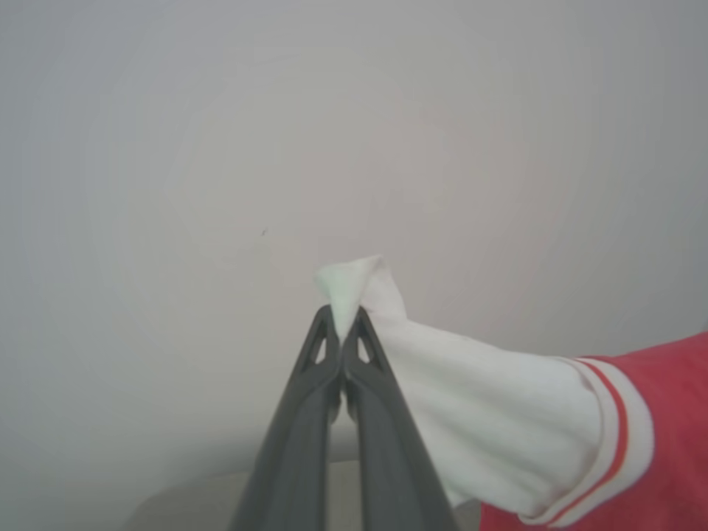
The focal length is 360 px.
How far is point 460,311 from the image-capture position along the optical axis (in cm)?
50.4

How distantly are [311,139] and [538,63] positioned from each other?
24.8cm

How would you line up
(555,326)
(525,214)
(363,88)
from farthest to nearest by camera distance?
(555,326), (525,214), (363,88)

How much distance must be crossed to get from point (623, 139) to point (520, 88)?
141 mm

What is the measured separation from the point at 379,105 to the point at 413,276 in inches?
8.19

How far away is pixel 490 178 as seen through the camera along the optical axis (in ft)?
1.357

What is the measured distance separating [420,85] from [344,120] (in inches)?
3.27

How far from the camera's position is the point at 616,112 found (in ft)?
1.286

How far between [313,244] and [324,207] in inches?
1.82

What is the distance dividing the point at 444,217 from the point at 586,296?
0.259 m

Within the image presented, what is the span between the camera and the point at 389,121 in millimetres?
371

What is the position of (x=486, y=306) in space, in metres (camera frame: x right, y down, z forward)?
(0.182, 0.056, 0.504)

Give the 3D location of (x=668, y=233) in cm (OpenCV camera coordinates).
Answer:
(41.8, -4.3, 47.5)

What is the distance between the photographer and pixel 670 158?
0.421 metres

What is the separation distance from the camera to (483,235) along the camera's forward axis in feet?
1.463

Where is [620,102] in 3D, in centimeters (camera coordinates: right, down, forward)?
(29.5, -18.1, 39.1)

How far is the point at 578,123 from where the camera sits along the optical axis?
1.269ft

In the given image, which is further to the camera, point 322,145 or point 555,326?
point 555,326

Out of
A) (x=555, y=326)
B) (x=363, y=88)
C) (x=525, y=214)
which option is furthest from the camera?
(x=555, y=326)

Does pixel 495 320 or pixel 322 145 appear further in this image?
pixel 495 320

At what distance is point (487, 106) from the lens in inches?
14.76

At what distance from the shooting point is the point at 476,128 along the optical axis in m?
0.382

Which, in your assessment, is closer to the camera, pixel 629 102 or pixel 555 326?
pixel 629 102
